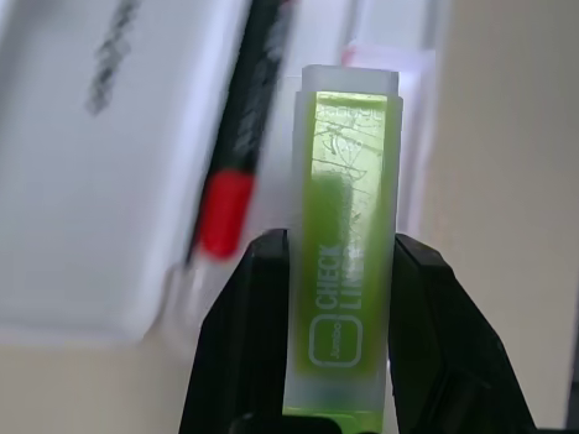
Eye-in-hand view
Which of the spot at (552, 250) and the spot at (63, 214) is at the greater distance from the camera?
Between the spot at (552, 250) and the spot at (63, 214), the greater distance from the camera belongs to the spot at (552, 250).

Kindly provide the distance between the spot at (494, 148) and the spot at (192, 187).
The actual distance between the spot at (494, 148) and the spot at (192, 187) is close to 4.8 inches.

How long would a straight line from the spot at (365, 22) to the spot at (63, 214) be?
The spot at (63, 214) lies at a distance from the spot at (365, 22) of about 5.9 inches.

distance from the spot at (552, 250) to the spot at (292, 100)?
From the spot at (552, 250) to the spot at (292, 100) it is 4.8 inches.

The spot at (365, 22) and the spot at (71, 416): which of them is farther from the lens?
Seen from the camera, of the spot at (365, 22) and the spot at (71, 416) the further one is the spot at (365, 22).

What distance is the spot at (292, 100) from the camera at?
The depth of the spot at (292, 100) is 8.4 inches.

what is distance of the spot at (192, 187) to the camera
The spot at (192, 187) lies at roughly 7.8 inches from the camera.

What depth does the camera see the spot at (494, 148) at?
The camera sees the spot at (494, 148) at a depth of 7.7 inches.

